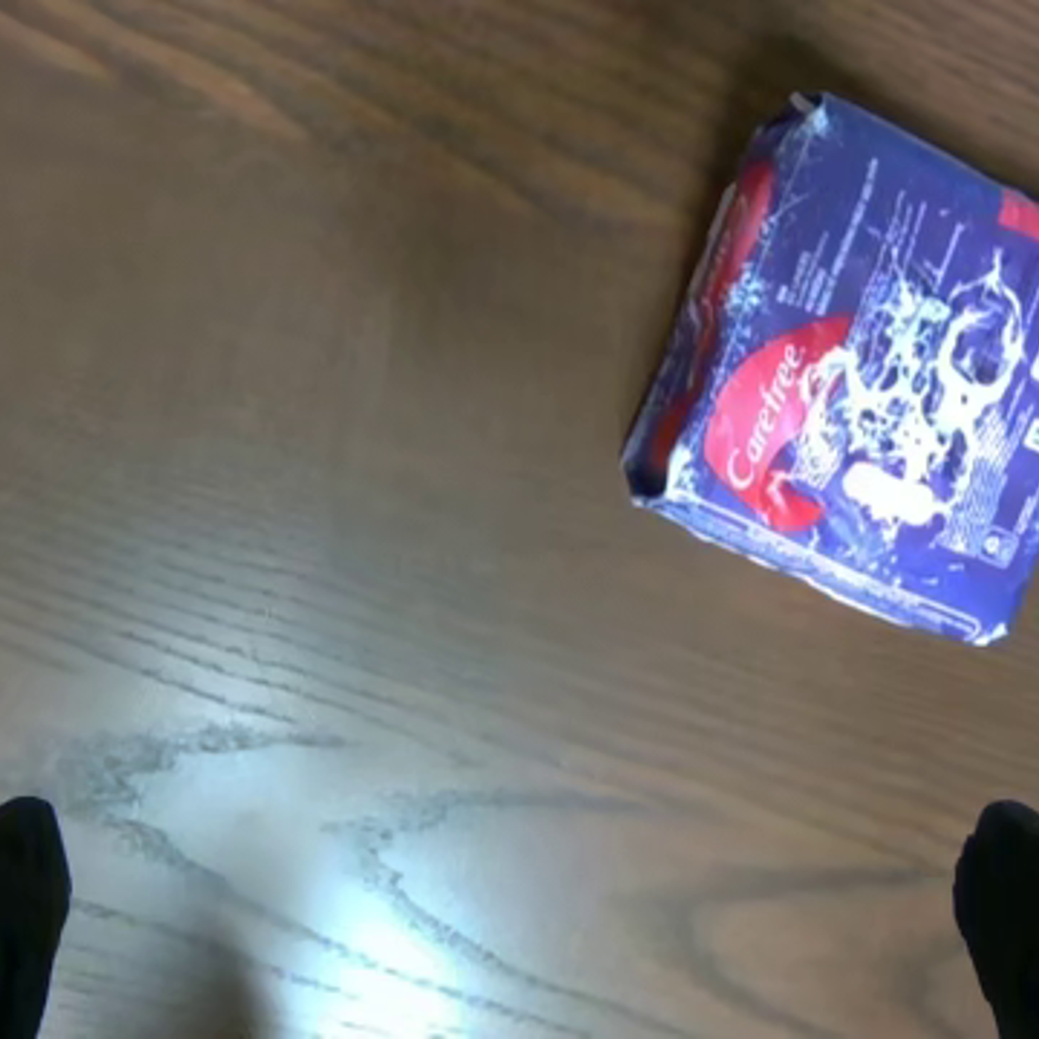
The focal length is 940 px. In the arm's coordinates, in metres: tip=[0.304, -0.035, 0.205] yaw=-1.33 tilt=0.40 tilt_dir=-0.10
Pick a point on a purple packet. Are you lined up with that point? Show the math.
Purple packet: pixel (858, 431)
Going straight down, the gripper lands at: (414, 572)
Error right in the picture ~ 0.120 m
Error up in the picture ~ 0.046 m
Picture right, in the arm's axes = (cos(yaw), sin(yaw)) = (cos(-1.33), sin(-1.33)) = (0.238, -0.971)
Picture up, in the arm's axes = (-sin(yaw), cos(yaw)) = (0.971, 0.238)
Move = error right * picture right + error up * picture up = 0.120 * (0.238, -0.971) + 0.046 * (0.971, 0.238) = (0.073, -0.106) m
Goal = tip + move = (0.304, -0.035) + (0.073, -0.106) = (0.377, -0.141) m
Length of the move = sqrt(0.073**2 + (-0.106)**2) = 0.129 m
Lined up (within 0.02 m)? 0.129 >= 0.02, so no
